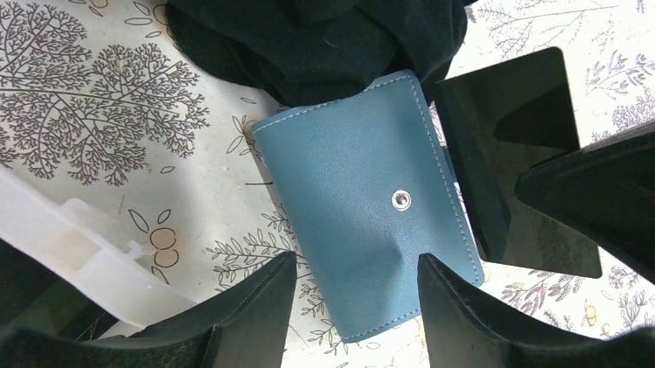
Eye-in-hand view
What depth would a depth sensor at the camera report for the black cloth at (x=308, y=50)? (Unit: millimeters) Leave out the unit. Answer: 123
